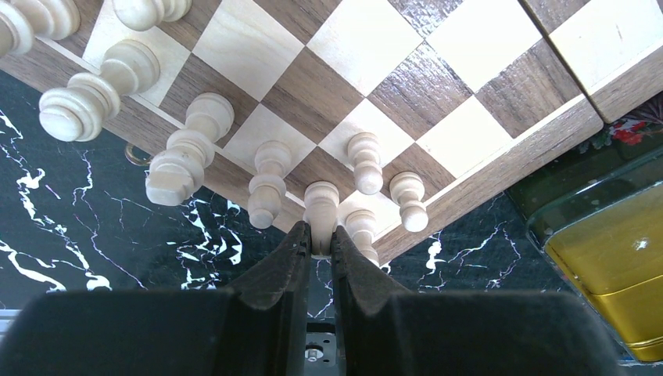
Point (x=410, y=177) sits 6.1 in from the camera.
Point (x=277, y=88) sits 5.2 in from the camera.
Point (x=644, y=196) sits 7.6 in from the camera.
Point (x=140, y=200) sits 8.1 in from the camera.
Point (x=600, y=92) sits 5.2 in from the camera.
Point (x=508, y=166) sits 6.1 in from the camera.
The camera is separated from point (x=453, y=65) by 4.9 in.
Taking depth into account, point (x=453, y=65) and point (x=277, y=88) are 2.6 in apart.
